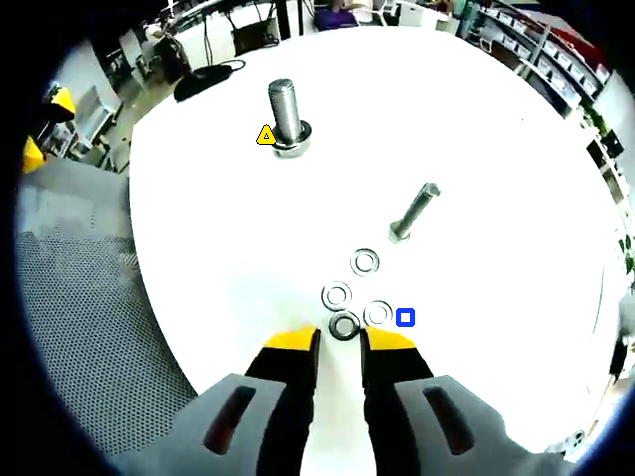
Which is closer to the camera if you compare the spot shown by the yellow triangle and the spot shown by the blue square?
spot shown by the blue square
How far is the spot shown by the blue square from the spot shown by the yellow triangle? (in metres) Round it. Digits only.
0.20
